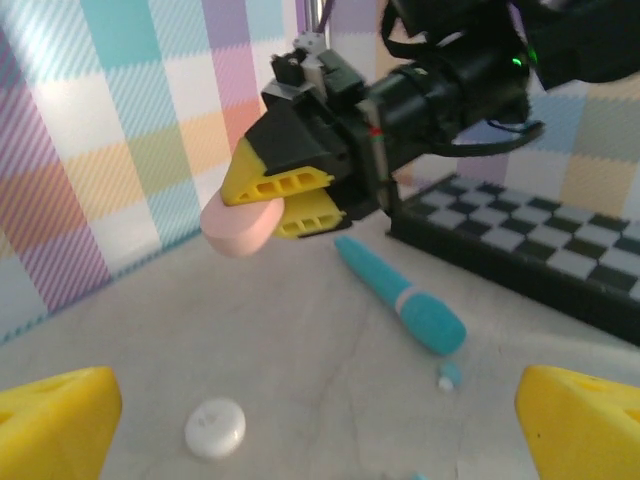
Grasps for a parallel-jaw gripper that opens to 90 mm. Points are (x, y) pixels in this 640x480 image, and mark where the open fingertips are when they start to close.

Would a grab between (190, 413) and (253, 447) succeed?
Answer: Yes

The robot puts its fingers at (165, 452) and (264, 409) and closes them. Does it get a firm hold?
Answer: Yes

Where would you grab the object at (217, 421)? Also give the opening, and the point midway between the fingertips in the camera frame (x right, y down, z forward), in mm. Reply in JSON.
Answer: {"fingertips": [[176, 454], [256, 414]], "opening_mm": 71, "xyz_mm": [-81, 162, 330]}

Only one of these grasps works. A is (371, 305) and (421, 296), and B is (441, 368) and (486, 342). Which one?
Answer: A

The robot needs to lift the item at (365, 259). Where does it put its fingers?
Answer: [[359, 303], [410, 278]]

